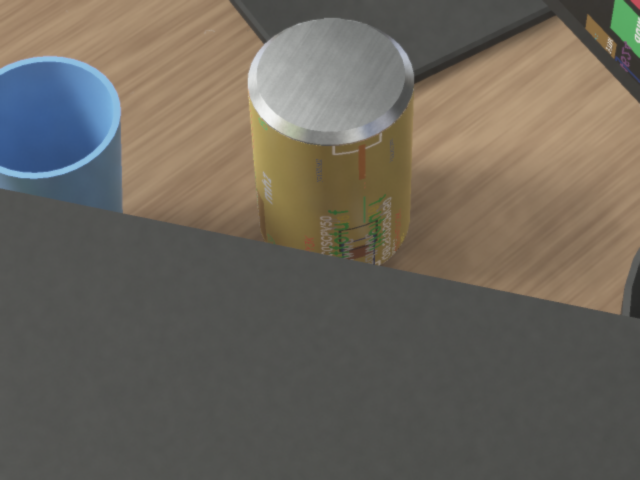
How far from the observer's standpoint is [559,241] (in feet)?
2.88

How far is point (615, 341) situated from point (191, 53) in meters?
0.51

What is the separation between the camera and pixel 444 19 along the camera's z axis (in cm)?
95.2

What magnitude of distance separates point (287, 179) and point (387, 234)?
2.61 inches

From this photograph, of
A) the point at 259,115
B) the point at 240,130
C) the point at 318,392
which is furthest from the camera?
the point at 240,130

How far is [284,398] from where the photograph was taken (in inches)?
18.74

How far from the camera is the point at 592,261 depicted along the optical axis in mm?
871

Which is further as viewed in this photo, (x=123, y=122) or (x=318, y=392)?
(x=123, y=122)

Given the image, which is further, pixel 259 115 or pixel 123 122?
pixel 123 122

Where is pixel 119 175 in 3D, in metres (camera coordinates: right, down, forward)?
(-0.091, -0.029, 0.816)

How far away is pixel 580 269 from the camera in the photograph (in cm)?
86.9

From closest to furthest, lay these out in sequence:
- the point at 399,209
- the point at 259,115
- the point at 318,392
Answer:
1. the point at 318,392
2. the point at 259,115
3. the point at 399,209

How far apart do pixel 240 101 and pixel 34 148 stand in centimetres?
13.1

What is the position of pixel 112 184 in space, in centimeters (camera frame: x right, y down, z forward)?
(-9.3, -2.5, 80.9)

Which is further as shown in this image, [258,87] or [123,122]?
[123,122]

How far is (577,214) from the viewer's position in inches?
34.96

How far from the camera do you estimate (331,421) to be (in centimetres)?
47.2

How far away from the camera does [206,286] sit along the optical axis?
49.7 cm

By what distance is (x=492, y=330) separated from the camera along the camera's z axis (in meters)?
0.49

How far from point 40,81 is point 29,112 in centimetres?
1.9

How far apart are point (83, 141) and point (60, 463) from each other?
395 millimetres

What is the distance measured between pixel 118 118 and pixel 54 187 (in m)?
0.04

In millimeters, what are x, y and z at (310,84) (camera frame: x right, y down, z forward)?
(-4, -69, 796)
